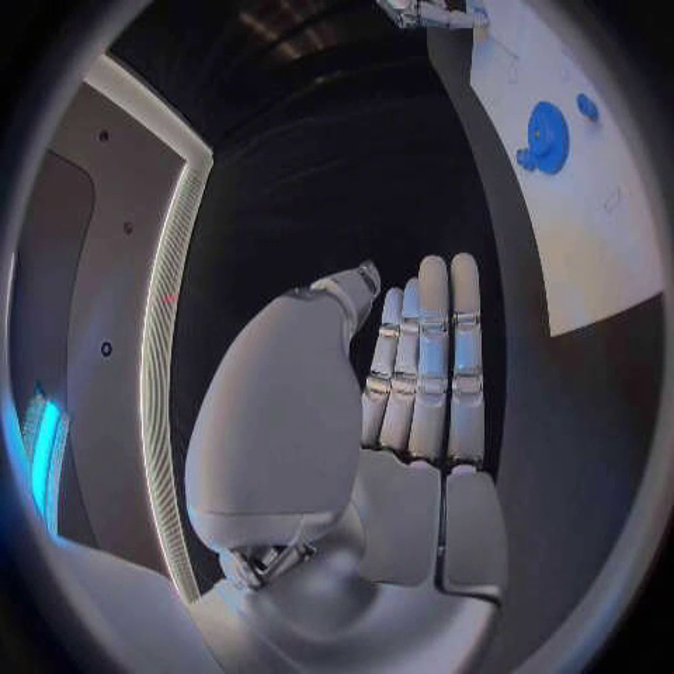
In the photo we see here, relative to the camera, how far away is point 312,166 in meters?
0.75

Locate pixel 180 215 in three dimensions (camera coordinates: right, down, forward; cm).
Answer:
(-129.6, -80.3, 110.4)

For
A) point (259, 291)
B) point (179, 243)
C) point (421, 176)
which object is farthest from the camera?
point (179, 243)

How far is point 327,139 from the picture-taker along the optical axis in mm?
735

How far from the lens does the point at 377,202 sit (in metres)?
0.62

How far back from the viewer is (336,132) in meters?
0.72

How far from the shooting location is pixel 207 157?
1.12m

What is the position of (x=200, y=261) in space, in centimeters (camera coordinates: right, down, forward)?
(-96.4, -42.5, 107.0)

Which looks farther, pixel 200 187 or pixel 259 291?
pixel 200 187

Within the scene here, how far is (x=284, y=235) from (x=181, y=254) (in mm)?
1129

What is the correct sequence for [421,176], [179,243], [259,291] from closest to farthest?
[421,176]
[259,291]
[179,243]

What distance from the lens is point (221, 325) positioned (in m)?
0.91

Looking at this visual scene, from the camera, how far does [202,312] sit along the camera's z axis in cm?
100.1

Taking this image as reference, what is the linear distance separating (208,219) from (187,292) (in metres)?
0.45

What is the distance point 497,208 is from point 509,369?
213mm

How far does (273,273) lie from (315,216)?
264mm

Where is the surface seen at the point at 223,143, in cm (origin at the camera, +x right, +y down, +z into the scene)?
(-102.2, -138.0, 115.9)

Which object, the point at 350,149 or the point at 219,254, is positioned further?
the point at 219,254

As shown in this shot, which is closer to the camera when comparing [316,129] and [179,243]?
[316,129]

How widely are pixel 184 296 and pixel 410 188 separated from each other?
1.52 meters

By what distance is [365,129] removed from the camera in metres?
0.66

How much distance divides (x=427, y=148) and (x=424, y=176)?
0.14 metres

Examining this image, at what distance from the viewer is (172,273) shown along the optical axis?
1066 millimetres
